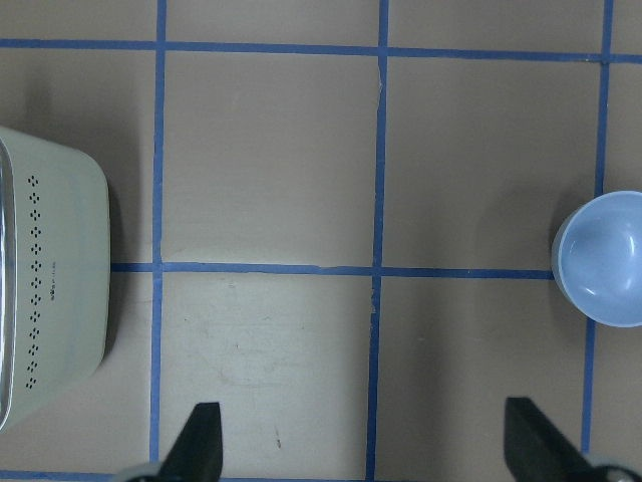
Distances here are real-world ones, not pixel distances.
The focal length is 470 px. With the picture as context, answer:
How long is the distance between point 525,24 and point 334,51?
210 mm

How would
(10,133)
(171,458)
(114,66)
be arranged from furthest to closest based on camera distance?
(114,66) > (10,133) > (171,458)

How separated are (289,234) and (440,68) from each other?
0.803 feet

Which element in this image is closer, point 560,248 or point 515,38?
point 560,248

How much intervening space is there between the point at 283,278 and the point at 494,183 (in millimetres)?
254

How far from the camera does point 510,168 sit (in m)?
0.51

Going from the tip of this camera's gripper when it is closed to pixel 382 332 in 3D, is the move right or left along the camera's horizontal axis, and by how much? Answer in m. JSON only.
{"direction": "right", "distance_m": 0.053}

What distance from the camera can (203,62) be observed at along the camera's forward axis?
0.51 meters

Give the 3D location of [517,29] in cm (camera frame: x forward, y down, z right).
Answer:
(50.6, -23.2, 21.1)

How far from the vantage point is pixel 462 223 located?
513 millimetres

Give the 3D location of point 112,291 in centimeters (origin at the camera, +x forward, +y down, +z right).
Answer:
(51.3, 5.4, -23.2)

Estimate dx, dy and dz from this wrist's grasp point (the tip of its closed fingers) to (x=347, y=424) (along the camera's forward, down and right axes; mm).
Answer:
(359, 145, 14)

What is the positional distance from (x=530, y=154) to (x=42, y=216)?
480 mm

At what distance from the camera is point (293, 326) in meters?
0.52

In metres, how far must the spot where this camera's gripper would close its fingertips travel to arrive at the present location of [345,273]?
0.35

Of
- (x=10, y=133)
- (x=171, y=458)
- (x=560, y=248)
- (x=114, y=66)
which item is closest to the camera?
(x=171, y=458)

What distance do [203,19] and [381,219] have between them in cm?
29.1

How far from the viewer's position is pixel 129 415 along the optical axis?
1.698ft

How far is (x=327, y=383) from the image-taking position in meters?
0.52

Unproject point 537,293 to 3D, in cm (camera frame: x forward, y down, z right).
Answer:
(51.7, 5.6, 23.7)

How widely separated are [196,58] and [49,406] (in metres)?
0.42

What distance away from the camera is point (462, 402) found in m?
0.52

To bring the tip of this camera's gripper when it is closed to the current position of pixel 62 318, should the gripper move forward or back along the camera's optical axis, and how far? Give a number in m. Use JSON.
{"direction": "forward", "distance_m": 0.247}

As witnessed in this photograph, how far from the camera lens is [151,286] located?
0.51m

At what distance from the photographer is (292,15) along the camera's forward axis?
0.50 m

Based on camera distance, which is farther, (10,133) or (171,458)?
(10,133)

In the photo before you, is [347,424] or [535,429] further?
[347,424]
